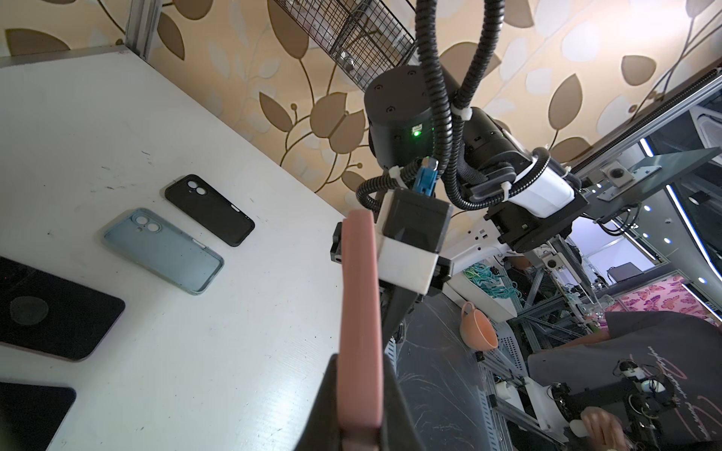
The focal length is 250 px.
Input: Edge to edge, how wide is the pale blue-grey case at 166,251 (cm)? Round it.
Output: ~8 cm
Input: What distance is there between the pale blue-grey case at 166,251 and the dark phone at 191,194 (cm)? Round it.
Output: ~12 cm
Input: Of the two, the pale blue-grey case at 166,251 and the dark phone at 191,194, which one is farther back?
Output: The dark phone
